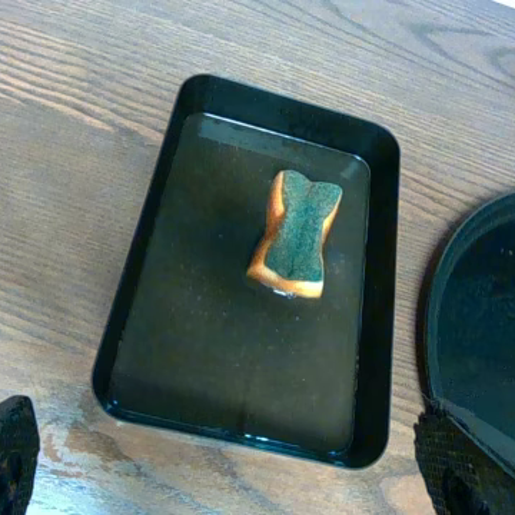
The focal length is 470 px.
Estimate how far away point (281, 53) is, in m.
0.45
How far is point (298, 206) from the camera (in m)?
0.35
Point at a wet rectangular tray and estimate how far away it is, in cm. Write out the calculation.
Pixel: (242, 365)
Endpoints: (232, 441), (303, 104)
Size in pixels = √((303 - 232)² + (441 - 104)²) = 344 px
Actual size ≈ 26.2 cm
Distance from the camera = focal length × actual size / size in pixels = 470 × 26.2 / 344 = 35.8 cm
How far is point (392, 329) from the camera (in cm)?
32.8
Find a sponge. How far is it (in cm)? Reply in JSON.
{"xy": [286, 265], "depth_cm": 33.2}
